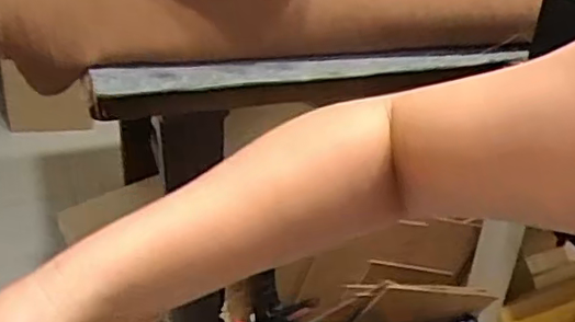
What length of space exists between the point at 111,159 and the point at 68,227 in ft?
2.170

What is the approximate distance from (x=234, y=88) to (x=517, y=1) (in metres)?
0.530

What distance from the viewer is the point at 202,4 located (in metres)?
0.936

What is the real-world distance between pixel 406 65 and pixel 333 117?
24.67 inches

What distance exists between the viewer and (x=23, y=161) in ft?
6.720

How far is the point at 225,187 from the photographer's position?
1.208 feet

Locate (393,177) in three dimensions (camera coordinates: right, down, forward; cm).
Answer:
(6.2, 1.0, 39.1)

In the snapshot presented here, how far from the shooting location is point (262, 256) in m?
0.369

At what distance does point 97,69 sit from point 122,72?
1.39 inches

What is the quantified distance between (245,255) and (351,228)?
72 millimetres

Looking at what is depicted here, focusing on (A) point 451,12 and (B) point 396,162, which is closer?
(B) point 396,162

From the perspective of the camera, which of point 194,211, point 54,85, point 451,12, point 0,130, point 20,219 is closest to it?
point 194,211

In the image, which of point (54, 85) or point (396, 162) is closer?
point (396, 162)

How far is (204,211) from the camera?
35.3 centimetres

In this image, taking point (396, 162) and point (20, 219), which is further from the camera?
point (20, 219)

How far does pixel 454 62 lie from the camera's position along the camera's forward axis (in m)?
1.015

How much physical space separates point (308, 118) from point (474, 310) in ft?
2.818

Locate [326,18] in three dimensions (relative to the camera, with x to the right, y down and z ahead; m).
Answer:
(0.058, -0.214, 1.005)

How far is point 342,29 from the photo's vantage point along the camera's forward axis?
1.028 meters

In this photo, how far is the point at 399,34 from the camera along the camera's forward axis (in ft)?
3.350

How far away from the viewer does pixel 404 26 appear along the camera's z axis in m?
1.028

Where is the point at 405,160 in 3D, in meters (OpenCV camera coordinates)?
(0.065, 0.000, 0.372)

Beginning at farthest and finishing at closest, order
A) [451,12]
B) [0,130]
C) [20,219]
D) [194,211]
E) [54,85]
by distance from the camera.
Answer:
[0,130] > [20,219] > [451,12] > [54,85] > [194,211]
